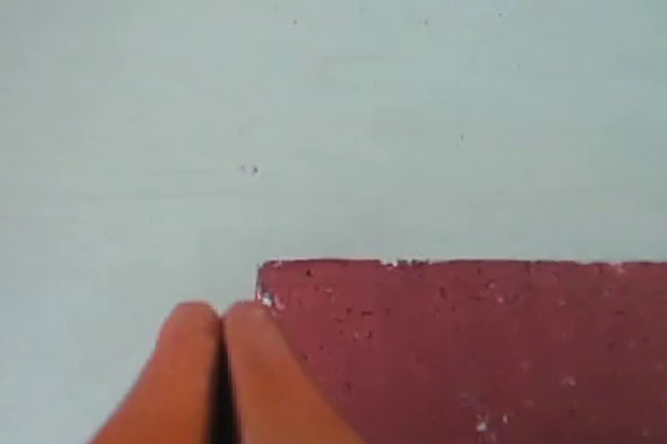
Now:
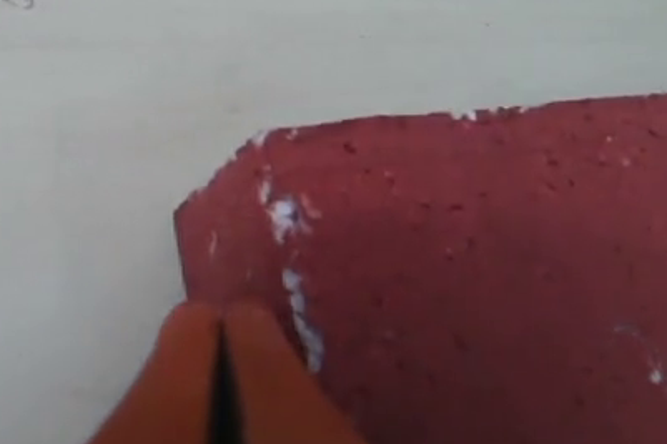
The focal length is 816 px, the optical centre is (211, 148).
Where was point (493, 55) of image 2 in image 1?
[550, 212]
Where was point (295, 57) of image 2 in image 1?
[392, 207]
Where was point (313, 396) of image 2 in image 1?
on the gripper
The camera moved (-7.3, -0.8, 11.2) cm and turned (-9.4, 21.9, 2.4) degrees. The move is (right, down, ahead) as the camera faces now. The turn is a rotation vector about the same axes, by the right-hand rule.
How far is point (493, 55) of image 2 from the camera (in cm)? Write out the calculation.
In image 1: (550, 212)
Lens distortion: small
Without the rotation = (550, 212) rotated by (9.4, -21.9, -2.4) degrees = (220, 70)
Disparity in x = 220 - 493 = -273 px
Pixels from centre = 220 - 211 = 9 px
Depth = (focal length * move right - pixels from centre * move ahead) / disparity = (816 * (-7.3) - 9 * 11.2) / (-273) = (-5956.8 - 100.8) / (-273) = -6057.6 / (-273) = 22.2 cm
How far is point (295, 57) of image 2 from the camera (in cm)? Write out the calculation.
In image 1: (392, 207)
Lens distortion: small
Without the rotation = (392, 207) rotated by (9.4, -21.9, -2.4) degrees = (75, 70)
Disparity in x = 75 - 295 = -220 px
Pixels from centre = 75 - 211 = -136 px
Depth = (focal length * move right - pixels from centre * move ahead) / disparity = (816 * (-7.3) - (-136) * 11.2) / (-220) = (-5956.8 - (-1523.2)) / (-220) = -4433.6 / (-220) = 20.2 cm
